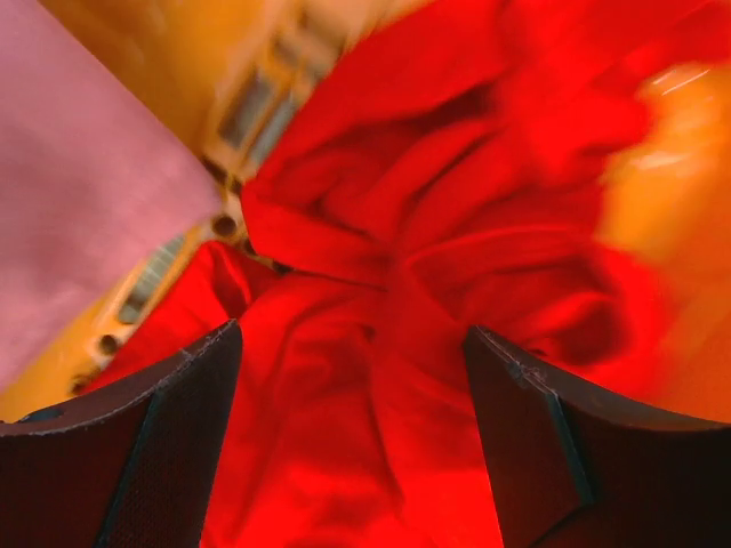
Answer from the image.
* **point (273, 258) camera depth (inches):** 7.1
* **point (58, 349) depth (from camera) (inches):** 8.1
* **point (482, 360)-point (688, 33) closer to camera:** point (482, 360)
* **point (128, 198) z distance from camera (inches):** 6.0
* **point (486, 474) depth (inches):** 5.6
